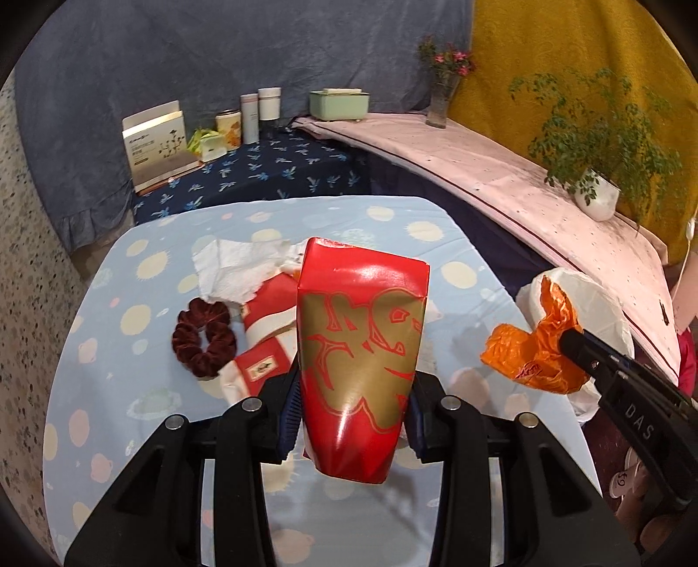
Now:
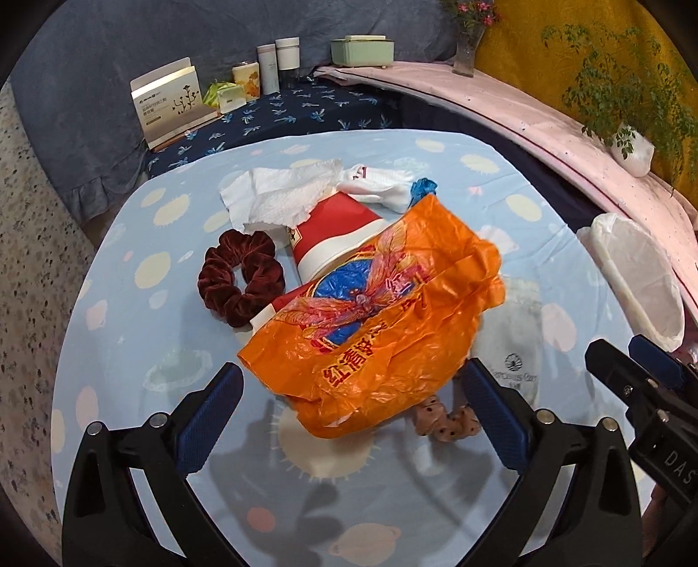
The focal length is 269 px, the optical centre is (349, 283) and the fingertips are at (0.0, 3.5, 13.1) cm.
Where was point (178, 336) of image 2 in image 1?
[156, 379]
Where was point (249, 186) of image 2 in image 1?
[216, 255]
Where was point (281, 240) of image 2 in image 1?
[236, 309]
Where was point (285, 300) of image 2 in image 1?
[241, 358]
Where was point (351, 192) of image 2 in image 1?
[292, 273]
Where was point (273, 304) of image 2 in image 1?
[234, 360]
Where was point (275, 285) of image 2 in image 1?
[228, 348]
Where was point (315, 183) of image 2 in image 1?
[263, 264]
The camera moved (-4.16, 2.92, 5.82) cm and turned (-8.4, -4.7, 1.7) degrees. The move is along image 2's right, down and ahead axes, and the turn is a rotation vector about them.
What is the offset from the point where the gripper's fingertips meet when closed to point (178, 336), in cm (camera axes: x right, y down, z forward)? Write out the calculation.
Match in image 1: (156, 379)
Lens distortion: too large to triangulate
Estimated depth ≈ 19.0 cm
Right of the camera ≈ -14.4 cm
Down from the camera ≈ 4.5 cm
Offset = (right, down, depth) − fingertips = (-14.4, 4.5, 19.0) − (0.0, 3.5, 13.1) = (-14.4, 1.0, 5.9) cm
Between the fingers? no
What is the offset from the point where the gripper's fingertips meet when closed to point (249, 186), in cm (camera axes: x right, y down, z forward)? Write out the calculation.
Match in image 1: (216, 255)
Lens distortion: too large to triangulate
Estimated depth ≈ 27.9 cm
Right of the camera ≈ -11.5 cm
Down from the camera ≈ -11.1 cm
Offset = (right, down, depth) − fingertips = (-11.5, -11.1, 27.9) − (0.0, 3.5, 13.1) = (-11.5, -14.6, 14.8) cm
Between the fingers? no
